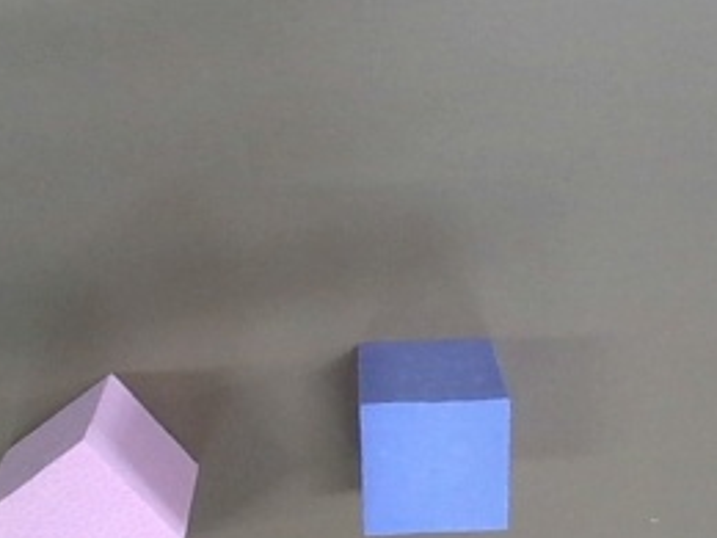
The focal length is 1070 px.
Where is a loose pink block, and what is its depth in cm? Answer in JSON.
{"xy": [86, 500], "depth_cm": 41.4}
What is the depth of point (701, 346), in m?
0.49
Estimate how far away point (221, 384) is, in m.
0.47
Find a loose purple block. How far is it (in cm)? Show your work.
Position in the image: (434, 434)
Edges: (431, 342), (438, 534)
Size in the image = sqrt((438 - 431)**2 + (534 - 342)**2) = 192 px
Actual size ~ 8.1 cm
Distance = focal length * actual size / size in the image = 1070 * 8.1 / 192 = 45.1 cm
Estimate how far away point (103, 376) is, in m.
0.47
